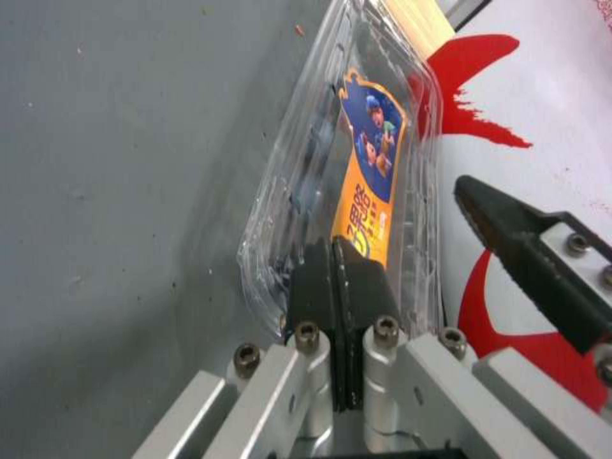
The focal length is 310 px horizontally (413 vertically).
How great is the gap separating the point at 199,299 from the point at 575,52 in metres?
0.252

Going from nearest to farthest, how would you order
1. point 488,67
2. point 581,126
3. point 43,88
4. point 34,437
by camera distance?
point 34,437
point 43,88
point 581,126
point 488,67

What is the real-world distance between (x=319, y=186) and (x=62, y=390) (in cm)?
12.9

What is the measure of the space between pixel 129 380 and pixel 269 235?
0.069 metres

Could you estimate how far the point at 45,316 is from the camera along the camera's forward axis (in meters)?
0.082

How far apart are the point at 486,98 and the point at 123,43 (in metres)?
0.248

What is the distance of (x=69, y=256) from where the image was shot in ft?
0.294

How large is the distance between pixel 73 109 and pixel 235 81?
0.236ft

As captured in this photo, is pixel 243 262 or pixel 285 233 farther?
pixel 285 233

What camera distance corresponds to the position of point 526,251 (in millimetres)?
99

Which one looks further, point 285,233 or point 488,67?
point 488,67

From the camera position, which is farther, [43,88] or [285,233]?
[285,233]

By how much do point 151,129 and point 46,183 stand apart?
37 mm

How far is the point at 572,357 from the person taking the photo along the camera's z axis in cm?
17.0

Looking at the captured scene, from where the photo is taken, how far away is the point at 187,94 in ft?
0.435

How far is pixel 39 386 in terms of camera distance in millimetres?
78

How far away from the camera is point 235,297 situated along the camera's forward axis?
0.120 m

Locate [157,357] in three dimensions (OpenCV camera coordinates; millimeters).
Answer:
(-46, 29, 97)

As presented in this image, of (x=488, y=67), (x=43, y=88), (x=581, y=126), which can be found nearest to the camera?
(x=43, y=88)

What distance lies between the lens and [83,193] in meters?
0.096

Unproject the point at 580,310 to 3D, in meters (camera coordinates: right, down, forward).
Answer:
(0.077, 0.016, 0.086)

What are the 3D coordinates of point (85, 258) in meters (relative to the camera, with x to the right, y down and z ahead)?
(-0.065, 0.005, 0.092)

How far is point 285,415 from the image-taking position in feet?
0.262
